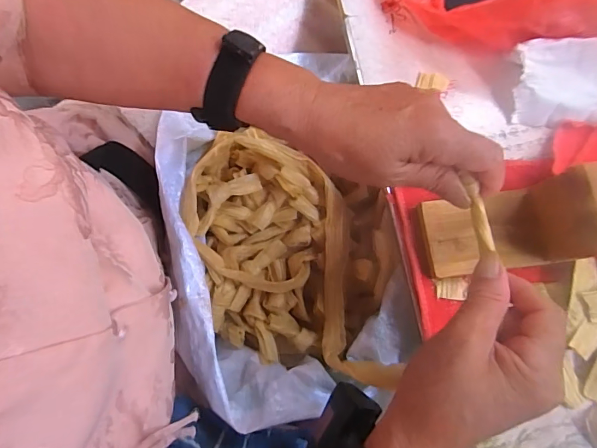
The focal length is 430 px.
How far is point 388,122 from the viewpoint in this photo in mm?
255

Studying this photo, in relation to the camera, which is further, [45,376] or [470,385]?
[470,385]

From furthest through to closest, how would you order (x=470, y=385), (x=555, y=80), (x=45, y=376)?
(x=555, y=80) > (x=470, y=385) > (x=45, y=376)

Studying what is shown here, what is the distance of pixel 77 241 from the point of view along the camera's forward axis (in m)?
0.212

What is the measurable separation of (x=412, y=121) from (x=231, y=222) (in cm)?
23.7

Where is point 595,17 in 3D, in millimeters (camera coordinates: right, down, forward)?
(234, -163, 342)

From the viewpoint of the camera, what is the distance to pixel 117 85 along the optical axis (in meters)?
0.277

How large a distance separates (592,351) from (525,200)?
120mm

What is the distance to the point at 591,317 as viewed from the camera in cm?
31.9

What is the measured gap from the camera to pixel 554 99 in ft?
1.181

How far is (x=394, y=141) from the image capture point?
0.255 m

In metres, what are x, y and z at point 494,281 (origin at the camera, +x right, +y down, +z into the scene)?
(0.114, 0.034, 0.253)

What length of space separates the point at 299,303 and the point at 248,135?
174 millimetres

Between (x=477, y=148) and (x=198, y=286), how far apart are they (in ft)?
0.777

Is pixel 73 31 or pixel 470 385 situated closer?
pixel 470 385

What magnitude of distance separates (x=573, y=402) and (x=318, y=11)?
420mm

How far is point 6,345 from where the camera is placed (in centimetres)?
18.5

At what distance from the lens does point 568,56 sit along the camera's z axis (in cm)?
35.5

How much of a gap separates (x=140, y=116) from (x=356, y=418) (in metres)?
0.339

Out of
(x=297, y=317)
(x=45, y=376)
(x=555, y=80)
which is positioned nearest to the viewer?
(x=45, y=376)

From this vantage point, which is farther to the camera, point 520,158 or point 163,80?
point 520,158

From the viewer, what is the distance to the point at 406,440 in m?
0.230

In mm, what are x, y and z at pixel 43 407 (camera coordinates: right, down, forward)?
(-116, 84, 194)
